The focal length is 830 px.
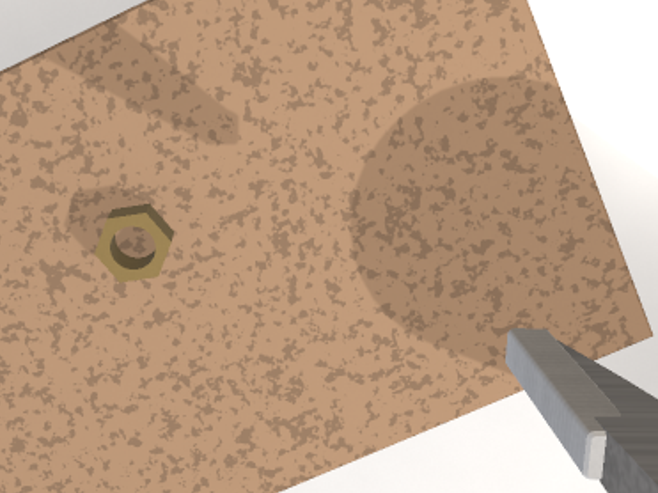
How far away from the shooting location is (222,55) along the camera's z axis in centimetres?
18.8

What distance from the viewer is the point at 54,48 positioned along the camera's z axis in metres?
0.184

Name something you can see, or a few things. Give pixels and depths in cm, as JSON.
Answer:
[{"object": "nut", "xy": [123, 261], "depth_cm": 19.6}, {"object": "box", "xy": [293, 272], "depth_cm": 20.7}]

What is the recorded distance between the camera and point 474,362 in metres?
0.220

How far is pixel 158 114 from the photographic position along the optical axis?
191 mm

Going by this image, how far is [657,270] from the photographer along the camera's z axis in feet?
0.789

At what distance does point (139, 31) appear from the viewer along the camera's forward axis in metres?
0.184

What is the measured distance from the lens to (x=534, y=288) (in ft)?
0.705

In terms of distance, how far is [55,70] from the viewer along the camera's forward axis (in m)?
0.185
